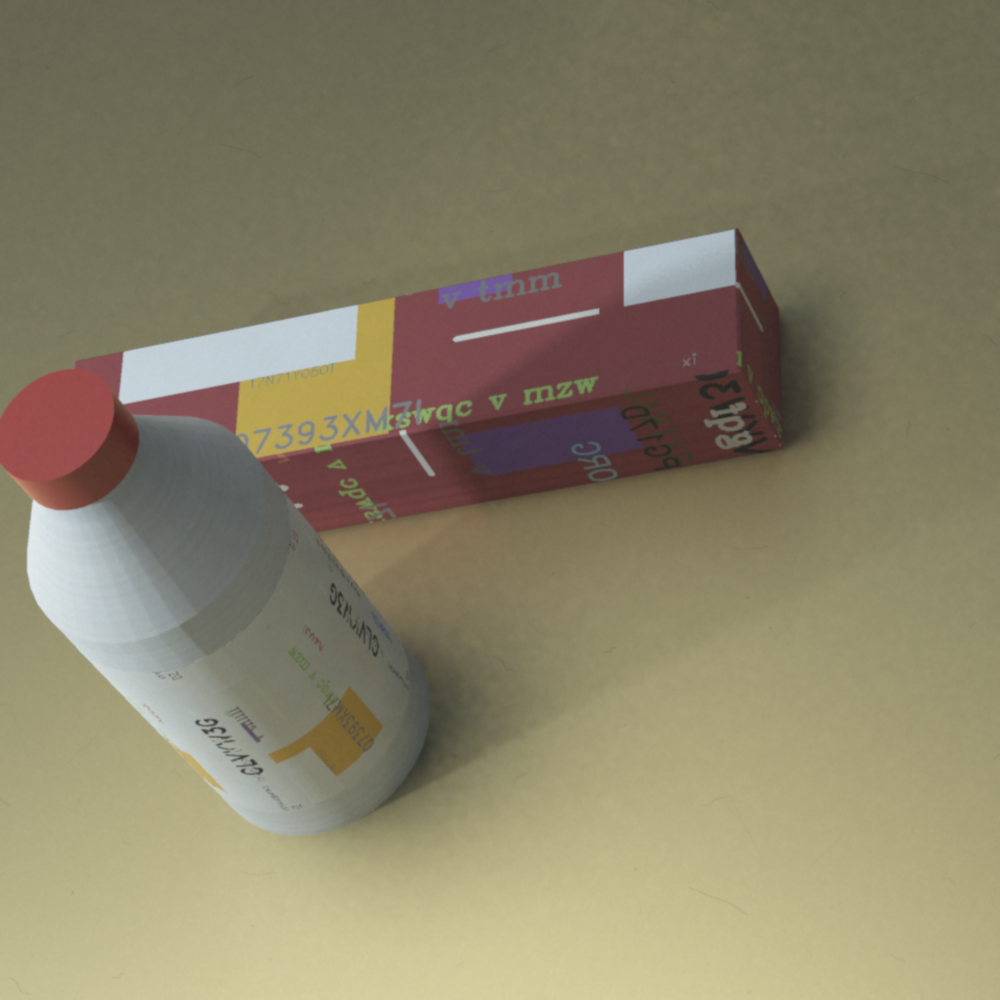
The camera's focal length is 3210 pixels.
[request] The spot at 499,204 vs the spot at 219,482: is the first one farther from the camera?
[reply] yes
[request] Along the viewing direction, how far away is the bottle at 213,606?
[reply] 748 millimeters
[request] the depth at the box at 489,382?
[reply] 838 millimeters
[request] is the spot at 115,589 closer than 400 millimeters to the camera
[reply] no
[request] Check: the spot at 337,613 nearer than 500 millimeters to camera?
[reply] no
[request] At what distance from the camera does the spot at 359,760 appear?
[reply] 815 millimeters
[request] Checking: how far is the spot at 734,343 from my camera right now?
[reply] 817 millimeters
